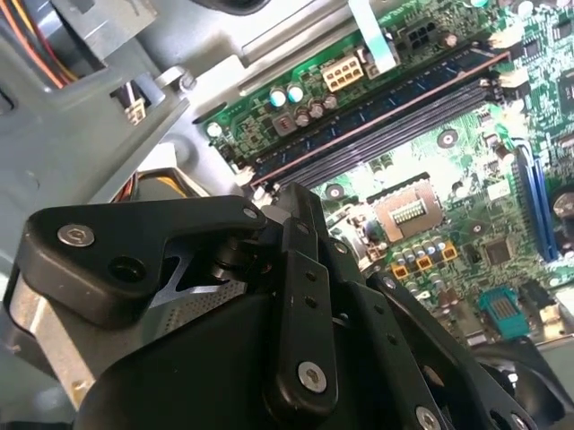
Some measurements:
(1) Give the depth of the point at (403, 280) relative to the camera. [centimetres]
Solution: 27.2 centimetres
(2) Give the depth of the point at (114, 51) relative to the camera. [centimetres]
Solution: 16.0 centimetres
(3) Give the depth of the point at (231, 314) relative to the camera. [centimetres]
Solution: 7.8 centimetres
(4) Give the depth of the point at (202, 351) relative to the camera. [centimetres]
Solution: 6.6 centimetres
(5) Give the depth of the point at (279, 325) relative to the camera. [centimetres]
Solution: 7.2 centimetres
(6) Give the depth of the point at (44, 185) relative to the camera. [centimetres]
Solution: 9.7 centimetres
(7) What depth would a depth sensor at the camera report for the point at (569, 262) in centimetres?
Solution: 26.1 centimetres
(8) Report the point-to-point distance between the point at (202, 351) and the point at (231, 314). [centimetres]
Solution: 1.3 centimetres
